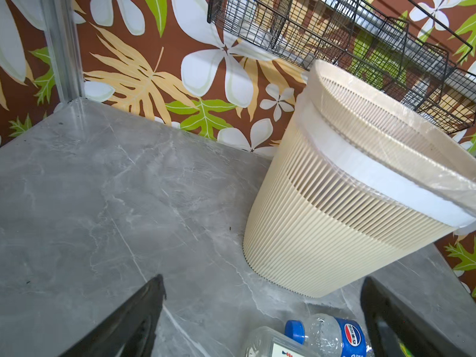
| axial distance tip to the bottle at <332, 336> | 9.8 cm |
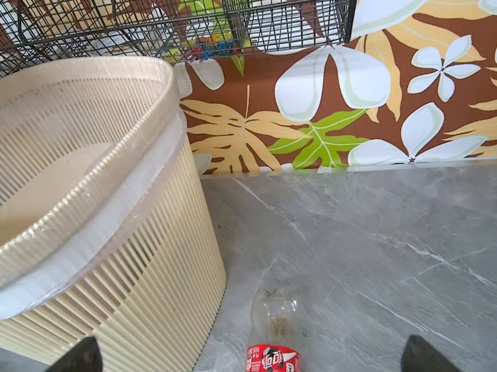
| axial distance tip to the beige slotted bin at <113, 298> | 10.3 cm |
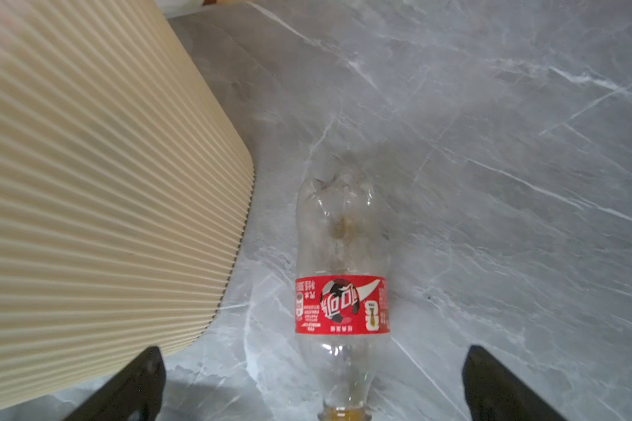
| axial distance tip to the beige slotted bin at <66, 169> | 4.2 cm |
